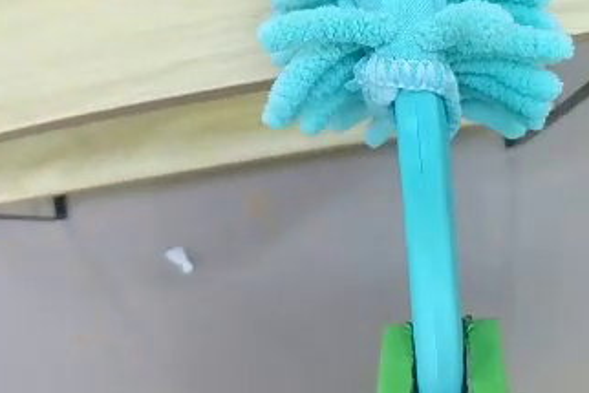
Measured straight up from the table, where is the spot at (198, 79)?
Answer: 0.0 centimetres
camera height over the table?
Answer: 20.0 centimetres
